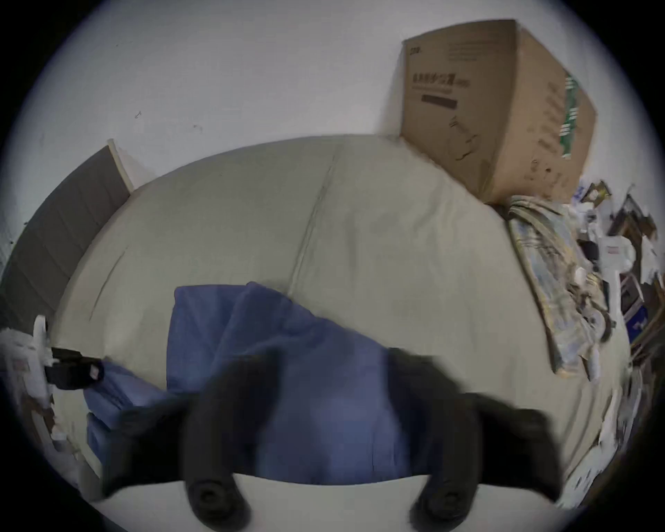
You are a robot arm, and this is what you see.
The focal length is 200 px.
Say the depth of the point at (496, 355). 159 millimetres
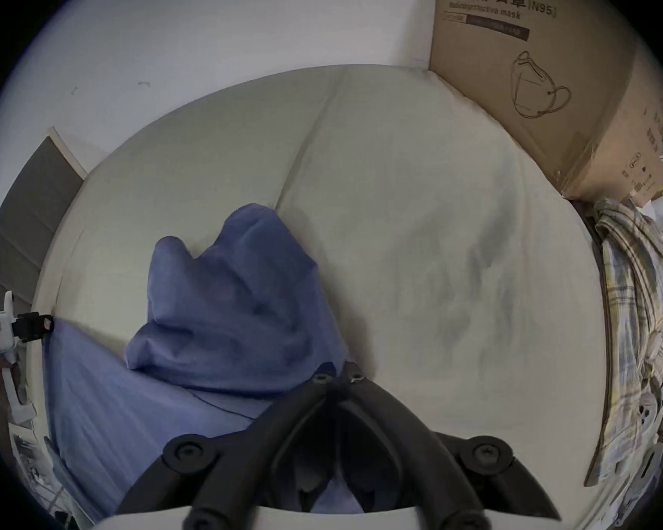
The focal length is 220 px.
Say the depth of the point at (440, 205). 173 millimetres
